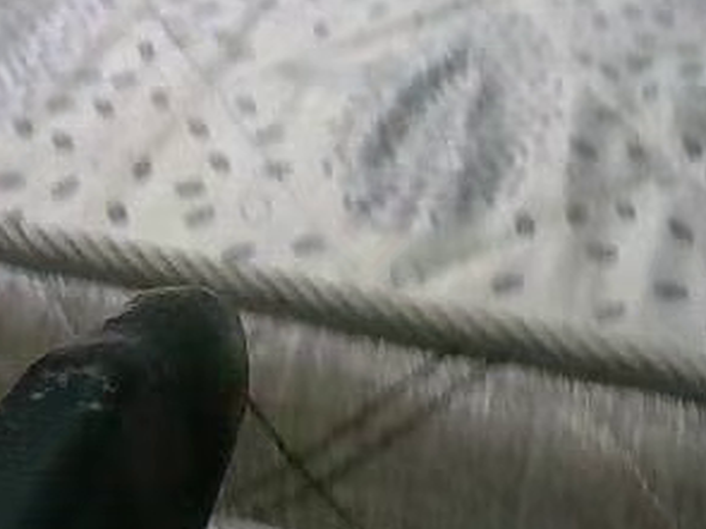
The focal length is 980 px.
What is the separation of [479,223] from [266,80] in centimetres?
9.3

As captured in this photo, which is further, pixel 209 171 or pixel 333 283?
pixel 209 171

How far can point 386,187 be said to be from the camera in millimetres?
277

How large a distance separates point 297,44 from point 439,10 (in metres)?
0.05

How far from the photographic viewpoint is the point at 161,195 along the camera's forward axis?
28.2cm

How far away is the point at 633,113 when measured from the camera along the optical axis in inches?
11.48

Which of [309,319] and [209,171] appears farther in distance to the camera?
[209,171]

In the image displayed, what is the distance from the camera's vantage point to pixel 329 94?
308mm

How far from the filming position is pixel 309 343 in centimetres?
24.7

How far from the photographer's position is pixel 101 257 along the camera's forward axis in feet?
0.86

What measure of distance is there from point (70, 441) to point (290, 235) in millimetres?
198

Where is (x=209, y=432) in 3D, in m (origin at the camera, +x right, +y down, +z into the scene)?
(-0.013, 0.016, 0.094)

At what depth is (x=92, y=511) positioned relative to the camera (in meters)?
0.07

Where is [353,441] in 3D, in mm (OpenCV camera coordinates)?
(0, 44, 244)

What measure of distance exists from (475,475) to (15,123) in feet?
0.58

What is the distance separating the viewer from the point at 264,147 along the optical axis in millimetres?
293

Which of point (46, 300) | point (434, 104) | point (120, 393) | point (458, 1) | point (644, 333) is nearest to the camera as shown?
point (120, 393)

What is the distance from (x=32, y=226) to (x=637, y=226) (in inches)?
6.42

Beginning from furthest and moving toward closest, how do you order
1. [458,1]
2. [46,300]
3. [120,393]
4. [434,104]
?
1. [458,1]
2. [434,104]
3. [46,300]
4. [120,393]

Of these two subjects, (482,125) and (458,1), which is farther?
(458,1)

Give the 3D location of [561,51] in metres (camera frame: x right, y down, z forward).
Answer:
(0.069, -0.070, 0.317)

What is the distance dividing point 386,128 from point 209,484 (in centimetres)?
21.1

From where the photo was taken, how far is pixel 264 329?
0.822 ft
